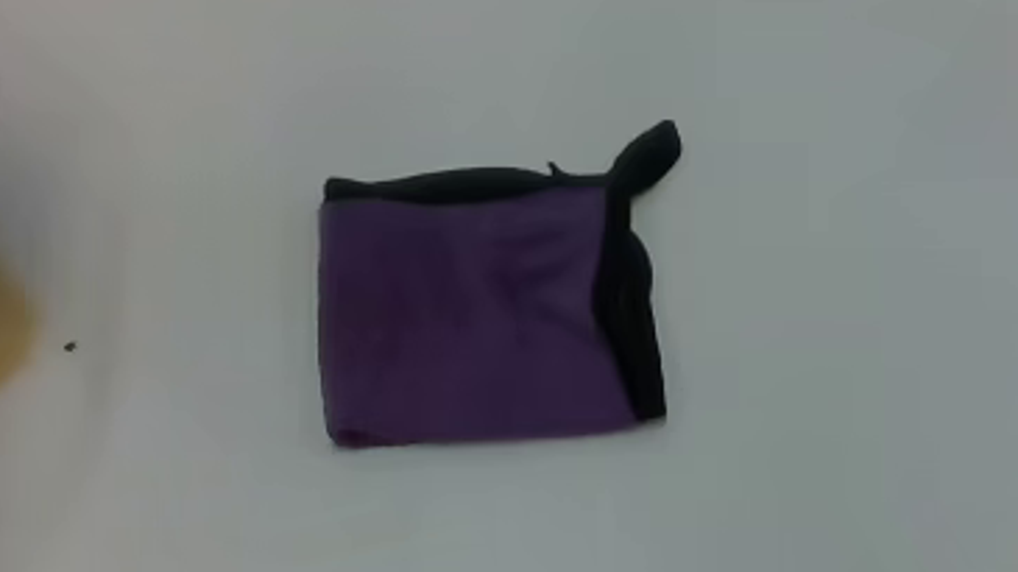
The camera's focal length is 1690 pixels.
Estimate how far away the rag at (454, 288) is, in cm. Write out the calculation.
Physical span ≈ 11.3 cm
Edges: (320, 296), (651, 277)
Span in the image = √((651 − 320)² + (296 − 277)²) = 332 px
Distance from the camera = focal length × physical span ÷ span in the image = 1690 × 11.3 ÷ 332 = 57.5 cm
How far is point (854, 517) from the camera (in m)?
0.536
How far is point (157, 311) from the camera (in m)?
0.589
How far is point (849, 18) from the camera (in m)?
0.658
